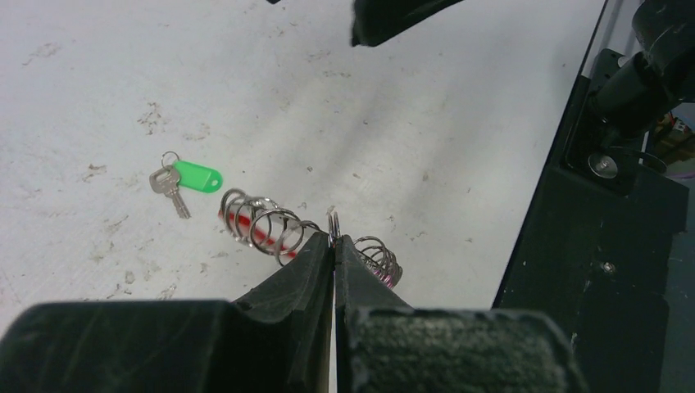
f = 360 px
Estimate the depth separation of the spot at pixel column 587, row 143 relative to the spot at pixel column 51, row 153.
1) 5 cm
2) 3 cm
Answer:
1
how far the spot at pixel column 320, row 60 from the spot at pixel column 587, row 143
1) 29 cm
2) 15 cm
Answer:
1
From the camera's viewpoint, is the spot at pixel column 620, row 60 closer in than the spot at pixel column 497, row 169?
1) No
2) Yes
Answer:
1
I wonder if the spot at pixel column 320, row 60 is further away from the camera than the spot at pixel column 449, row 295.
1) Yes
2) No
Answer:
1
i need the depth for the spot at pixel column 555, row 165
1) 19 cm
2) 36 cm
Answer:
2
